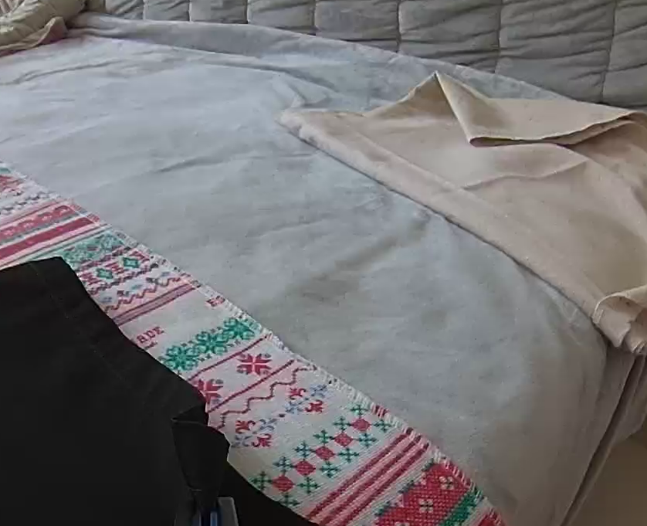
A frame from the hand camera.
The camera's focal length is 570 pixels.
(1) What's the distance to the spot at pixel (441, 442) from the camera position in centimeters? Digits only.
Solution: 21
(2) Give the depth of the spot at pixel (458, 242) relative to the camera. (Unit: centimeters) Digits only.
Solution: 34
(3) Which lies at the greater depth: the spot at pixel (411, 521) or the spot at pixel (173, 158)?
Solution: spot at pixel (173, 158)
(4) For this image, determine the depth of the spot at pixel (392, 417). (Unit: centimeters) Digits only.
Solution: 21
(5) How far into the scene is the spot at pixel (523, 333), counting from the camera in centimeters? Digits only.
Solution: 27
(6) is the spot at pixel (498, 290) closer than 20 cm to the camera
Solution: No.
